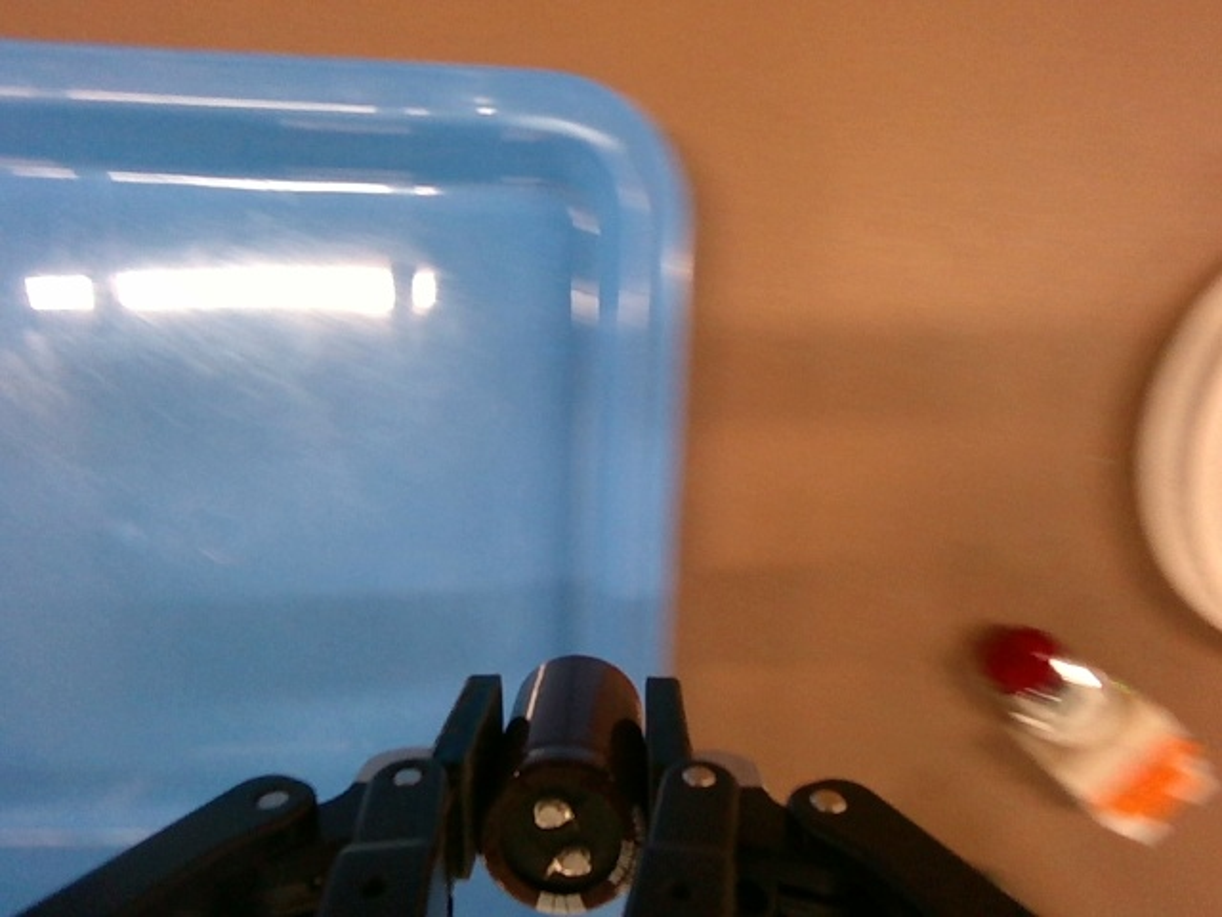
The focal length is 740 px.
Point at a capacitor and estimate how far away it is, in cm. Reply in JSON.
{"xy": [566, 812], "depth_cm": 12.5}
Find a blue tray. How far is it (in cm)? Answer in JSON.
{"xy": [340, 319], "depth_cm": 22.3}
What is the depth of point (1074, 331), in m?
0.237
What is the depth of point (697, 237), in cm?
22.4
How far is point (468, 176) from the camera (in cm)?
21.5
